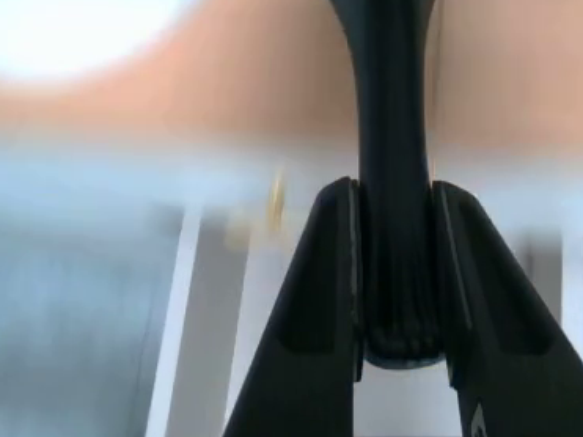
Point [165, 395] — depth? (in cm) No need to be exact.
42
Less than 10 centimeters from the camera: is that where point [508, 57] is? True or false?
False
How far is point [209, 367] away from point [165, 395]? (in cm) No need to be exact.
7
